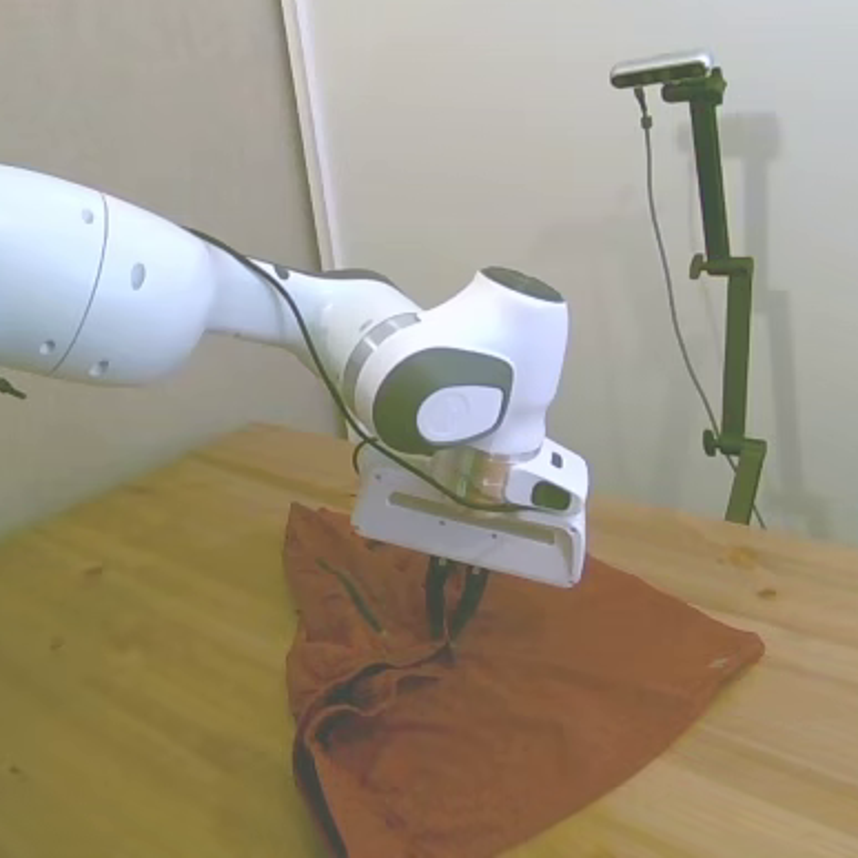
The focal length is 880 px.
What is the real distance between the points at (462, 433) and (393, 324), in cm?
9.1
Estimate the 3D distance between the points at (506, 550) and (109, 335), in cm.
40.2
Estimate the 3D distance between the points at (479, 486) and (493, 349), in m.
0.122
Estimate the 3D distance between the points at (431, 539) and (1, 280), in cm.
43.4
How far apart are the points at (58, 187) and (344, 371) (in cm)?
25.0
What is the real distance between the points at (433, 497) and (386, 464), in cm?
4.8
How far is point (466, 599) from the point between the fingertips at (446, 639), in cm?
5.8
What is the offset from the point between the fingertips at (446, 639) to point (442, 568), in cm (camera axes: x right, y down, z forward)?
-0.6, -7.4, -3.7
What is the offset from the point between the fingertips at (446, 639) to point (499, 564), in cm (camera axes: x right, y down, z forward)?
4.0, -8.4, -6.0
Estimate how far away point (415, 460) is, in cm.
74.0
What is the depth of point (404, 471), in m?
0.731
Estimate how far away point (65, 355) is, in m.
0.477
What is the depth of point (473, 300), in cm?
64.1
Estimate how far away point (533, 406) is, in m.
0.668
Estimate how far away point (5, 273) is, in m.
0.439
